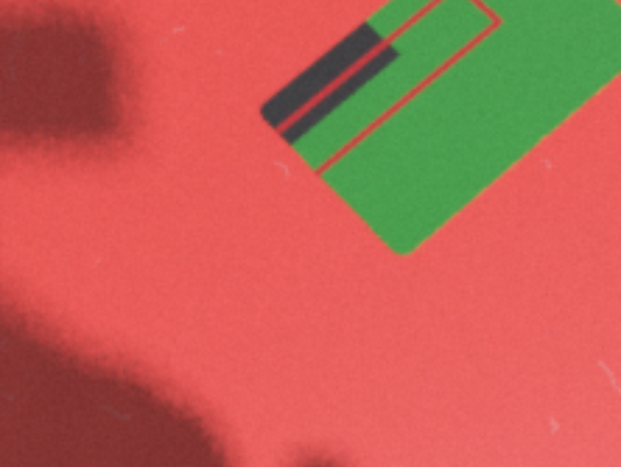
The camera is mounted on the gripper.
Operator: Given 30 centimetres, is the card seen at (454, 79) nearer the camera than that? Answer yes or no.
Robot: yes
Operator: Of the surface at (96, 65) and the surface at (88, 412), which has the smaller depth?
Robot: the surface at (88, 412)
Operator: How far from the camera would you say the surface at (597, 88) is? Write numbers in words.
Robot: twenty centimetres
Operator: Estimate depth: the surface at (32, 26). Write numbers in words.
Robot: twenty-two centimetres
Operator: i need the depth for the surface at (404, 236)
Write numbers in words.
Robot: nineteen centimetres
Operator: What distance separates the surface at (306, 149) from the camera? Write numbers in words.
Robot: twenty centimetres
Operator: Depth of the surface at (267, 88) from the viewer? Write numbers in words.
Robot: twenty-one centimetres
